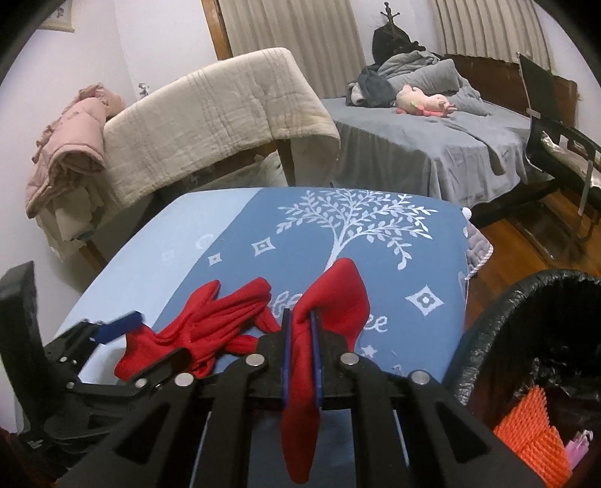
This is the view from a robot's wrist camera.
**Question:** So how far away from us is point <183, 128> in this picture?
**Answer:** 48.0 centimetres.

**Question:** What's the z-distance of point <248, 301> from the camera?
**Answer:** 18.8 centimetres.

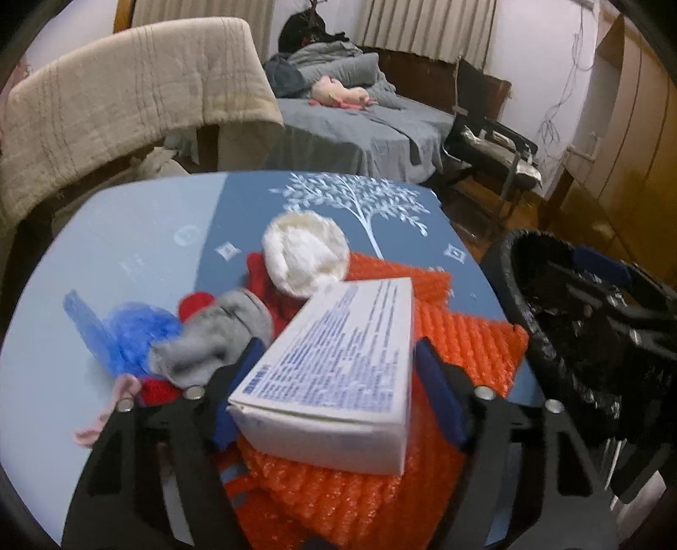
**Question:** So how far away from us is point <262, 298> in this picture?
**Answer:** 16.1 centimetres.

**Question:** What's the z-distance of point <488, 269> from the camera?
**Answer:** 27.4 centimetres.

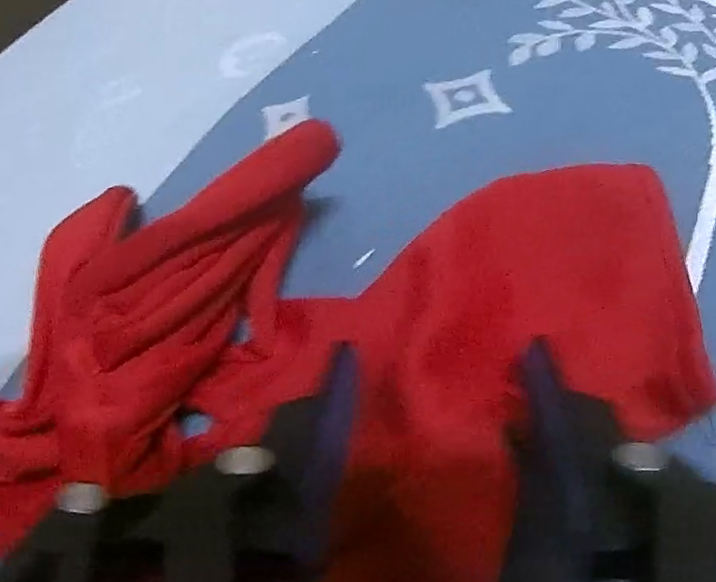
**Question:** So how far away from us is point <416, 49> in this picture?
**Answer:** 20.3 centimetres.

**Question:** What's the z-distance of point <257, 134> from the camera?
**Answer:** 19.5 centimetres.

